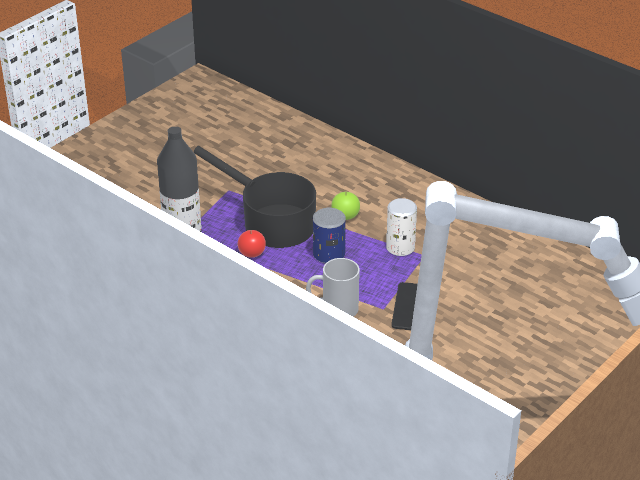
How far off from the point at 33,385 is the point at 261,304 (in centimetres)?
92.6

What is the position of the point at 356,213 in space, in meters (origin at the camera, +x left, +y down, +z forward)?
(-0.086, -0.062, 3.342)

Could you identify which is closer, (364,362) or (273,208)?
(364,362)

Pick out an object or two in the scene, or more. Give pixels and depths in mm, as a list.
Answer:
- pot [273, 203]: 3401 mm
- can [401, 227]: 3200 mm

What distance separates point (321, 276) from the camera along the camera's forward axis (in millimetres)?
3055

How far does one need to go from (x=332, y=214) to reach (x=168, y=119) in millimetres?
703

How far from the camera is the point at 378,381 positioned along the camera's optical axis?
7.297 feet

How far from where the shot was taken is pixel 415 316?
8.962 ft

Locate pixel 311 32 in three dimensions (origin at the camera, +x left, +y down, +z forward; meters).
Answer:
(0.021, -0.518, 3.553)

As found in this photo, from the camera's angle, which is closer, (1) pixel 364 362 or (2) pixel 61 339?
(1) pixel 364 362

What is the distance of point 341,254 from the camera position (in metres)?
3.231

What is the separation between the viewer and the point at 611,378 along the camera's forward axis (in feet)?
7.603

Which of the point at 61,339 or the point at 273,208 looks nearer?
the point at 61,339

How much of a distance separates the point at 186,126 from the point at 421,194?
2.165 ft

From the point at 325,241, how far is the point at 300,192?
0.217 metres

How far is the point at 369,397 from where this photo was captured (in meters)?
2.261

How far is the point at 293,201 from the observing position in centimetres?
339.3

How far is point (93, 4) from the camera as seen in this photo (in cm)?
596.9
